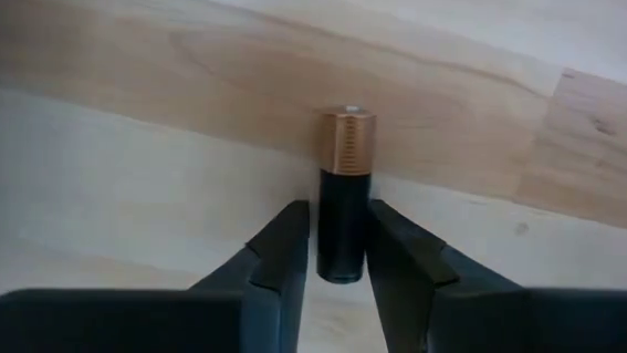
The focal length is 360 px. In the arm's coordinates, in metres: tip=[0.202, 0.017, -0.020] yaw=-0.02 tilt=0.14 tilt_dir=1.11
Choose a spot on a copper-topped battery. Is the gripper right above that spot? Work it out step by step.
Copper-topped battery: pixel (344, 194)
Spot straight below the gripper: (331, 219)
Gap right in the picture ≈ 0.001 m
Gap up in the picture ≈ 0.014 m
Picture right, in the arm's axes = (cos(yaw), sin(yaw)) = (cos(-0.02), sin(-0.02)) = (1.000, -0.020)
Picture up, in the arm's axes = (-sin(yaw), cos(yaw)) = (0.020, 1.000)
Move = gap right × picture right + gap up × picture up = 0.001 × (1.000, -0.020) + 0.014 × (0.020, 1.000) = (0.001, 0.014) m
New position = tip + move = (0.202, 0.017) + (0.001, 0.014) = (0.203, 0.031) m
Distance to move = √(0.001² + 0.014²) = 0.014 m
Lined up (within 0.02 m)? 0.014 < 0.02, so yes
